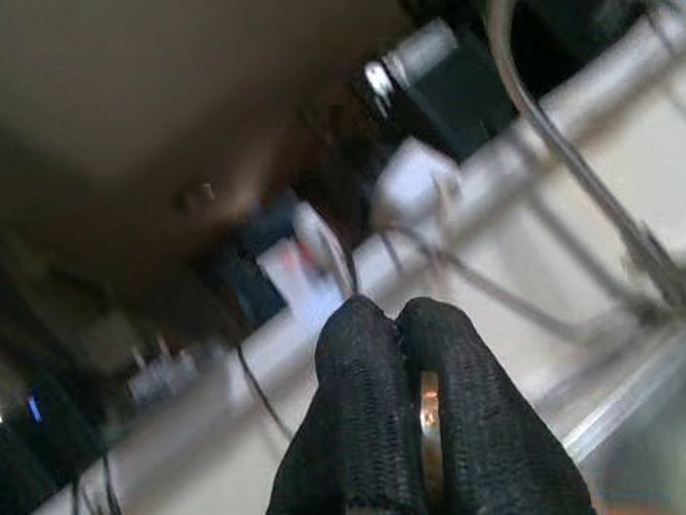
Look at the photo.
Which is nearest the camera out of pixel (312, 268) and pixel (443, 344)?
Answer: pixel (443, 344)
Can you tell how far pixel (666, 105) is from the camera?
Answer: 639 mm
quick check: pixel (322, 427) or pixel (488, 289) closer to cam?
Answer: pixel (322, 427)
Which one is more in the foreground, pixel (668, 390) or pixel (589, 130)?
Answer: pixel (668, 390)
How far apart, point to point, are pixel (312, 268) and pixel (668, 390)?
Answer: 346 mm
